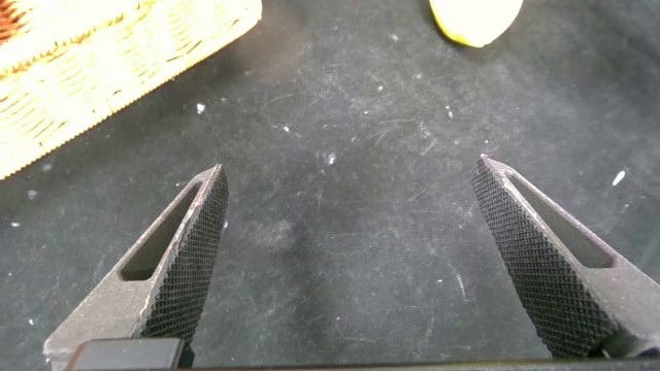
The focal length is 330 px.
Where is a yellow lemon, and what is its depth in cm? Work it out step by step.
Location: (472, 21)
Edges: (437, 23), (510, 23)
Span in pixels = 510 - 437 = 73 px
Actual span: about 5.3 cm
Depth = focal length * actual span / span in pixels = 330 * 5.3 / 73 = 24.0 cm
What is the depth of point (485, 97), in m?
0.259
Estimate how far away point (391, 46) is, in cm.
25.8
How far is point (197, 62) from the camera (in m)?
0.223
